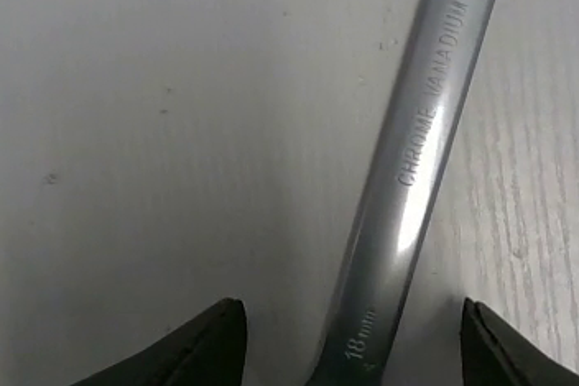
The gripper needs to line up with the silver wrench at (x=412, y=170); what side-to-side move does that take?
1.4 cm right
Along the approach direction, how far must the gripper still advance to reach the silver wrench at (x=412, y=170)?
approximately 2.2 cm
